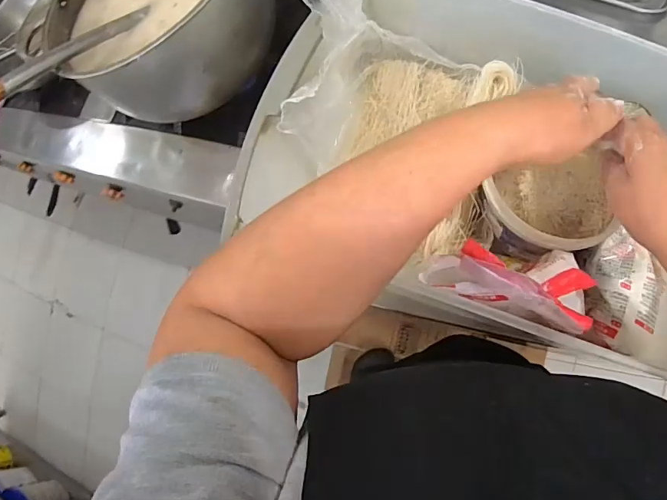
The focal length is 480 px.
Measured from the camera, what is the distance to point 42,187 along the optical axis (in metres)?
1.41

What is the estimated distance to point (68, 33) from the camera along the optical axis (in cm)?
55.2

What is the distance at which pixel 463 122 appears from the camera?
0.842 feet

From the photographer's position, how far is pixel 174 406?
21.3cm

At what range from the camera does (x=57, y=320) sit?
1590mm

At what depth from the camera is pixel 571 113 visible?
10.16 inches

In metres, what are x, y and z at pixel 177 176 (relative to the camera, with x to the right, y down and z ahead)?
(-0.285, -0.129, 0.817)

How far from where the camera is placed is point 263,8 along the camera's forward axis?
57.7 centimetres

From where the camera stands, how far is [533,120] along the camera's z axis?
25.6cm

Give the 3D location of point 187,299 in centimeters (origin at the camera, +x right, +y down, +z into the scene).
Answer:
(-9.1, 3.0, 28.2)

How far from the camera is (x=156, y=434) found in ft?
0.65

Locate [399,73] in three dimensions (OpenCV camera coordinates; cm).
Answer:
(6.9, -20.5, 51.8)
